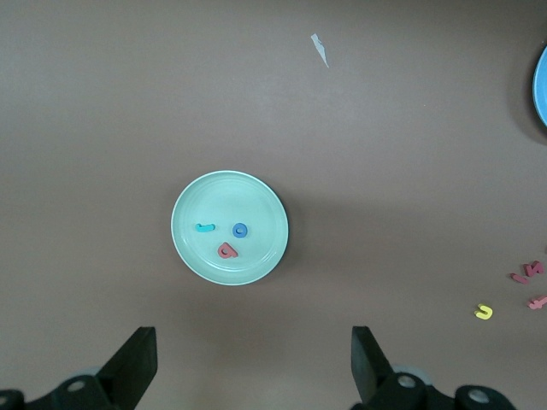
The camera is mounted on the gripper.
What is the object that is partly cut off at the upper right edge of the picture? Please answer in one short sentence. It is a blue object with a rounded edge, only part of which is visible.
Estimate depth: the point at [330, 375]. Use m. about 0.616 m
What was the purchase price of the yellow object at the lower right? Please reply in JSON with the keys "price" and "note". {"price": null, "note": "The purchase price cannot be determined from the photograph."}
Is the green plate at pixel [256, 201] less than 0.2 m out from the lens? no
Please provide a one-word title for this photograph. Tabletop
